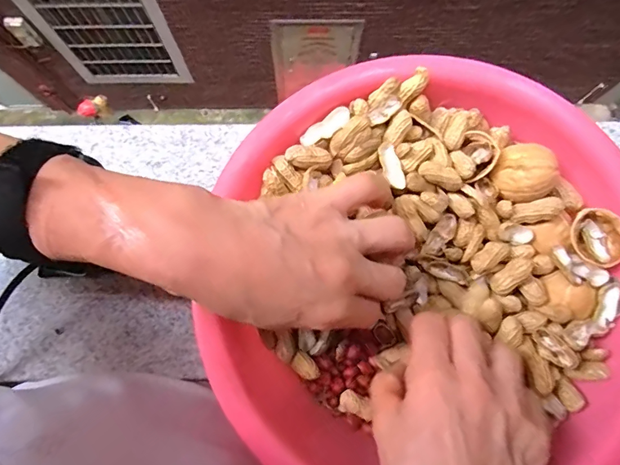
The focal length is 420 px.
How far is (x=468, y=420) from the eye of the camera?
0.199 metres

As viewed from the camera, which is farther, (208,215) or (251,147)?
(251,147)

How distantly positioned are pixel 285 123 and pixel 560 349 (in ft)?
0.690

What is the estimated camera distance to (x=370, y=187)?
220mm

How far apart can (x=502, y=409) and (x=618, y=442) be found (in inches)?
3.04

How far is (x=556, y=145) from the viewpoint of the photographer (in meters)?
0.272

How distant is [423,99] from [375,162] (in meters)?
0.052

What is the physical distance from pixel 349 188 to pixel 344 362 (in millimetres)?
138

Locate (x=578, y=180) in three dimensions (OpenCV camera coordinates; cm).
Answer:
(17.2, -3.3, 27.1)

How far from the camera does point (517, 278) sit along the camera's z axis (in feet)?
0.831

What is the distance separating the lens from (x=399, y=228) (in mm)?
222

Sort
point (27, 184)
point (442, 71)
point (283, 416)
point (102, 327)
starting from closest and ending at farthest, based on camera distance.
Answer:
1. point (27, 184)
2. point (283, 416)
3. point (442, 71)
4. point (102, 327)

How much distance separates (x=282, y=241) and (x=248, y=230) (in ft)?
0.057

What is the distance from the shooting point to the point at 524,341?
25.4 centimetres

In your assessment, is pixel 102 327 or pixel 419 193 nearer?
pixel 419 193

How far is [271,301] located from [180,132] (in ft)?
0.643

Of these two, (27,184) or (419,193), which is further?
(419,193)

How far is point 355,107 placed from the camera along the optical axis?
265mm

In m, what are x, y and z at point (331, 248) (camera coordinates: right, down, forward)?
(0.011, 0.008, 0.209)

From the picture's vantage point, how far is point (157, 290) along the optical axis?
31.3cm

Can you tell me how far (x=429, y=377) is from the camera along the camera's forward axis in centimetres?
21.1

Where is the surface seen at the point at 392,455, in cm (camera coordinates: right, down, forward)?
(4.1, 11.1, 21.1)

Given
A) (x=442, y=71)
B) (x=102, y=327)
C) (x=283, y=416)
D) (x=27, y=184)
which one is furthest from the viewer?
(x=102, y=327)
